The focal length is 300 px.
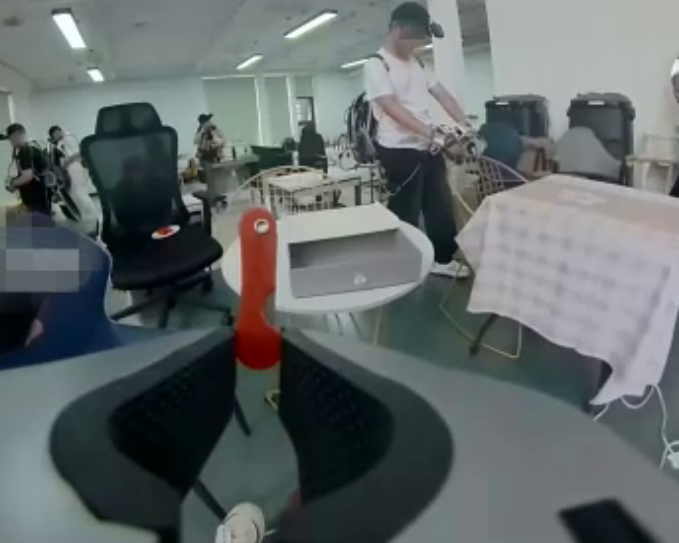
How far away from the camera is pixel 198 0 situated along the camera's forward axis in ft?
7.535

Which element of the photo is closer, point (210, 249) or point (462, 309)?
point (210, 249)

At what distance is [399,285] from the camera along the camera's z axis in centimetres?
56.3

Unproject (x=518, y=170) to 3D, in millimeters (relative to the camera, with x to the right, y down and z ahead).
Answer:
(1647, -804, 2515)

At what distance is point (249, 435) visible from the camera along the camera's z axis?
100.3cm

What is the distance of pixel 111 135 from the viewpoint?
108.1 centimetres

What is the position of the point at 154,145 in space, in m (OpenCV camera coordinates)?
(-0.952, -0.627, 1.252)

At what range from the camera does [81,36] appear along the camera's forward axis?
177.3cm

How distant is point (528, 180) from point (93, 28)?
5.187 meters

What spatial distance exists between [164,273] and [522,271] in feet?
4.244

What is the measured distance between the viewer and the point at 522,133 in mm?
2609

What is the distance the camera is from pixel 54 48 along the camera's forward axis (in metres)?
2.240

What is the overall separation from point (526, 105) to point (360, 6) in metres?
2.814

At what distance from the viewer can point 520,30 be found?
2.579 meters

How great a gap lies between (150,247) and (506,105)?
327.2cm

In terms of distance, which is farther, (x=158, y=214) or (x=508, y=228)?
(x=158, y=214)

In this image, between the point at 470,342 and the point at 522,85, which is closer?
the point at 470,342
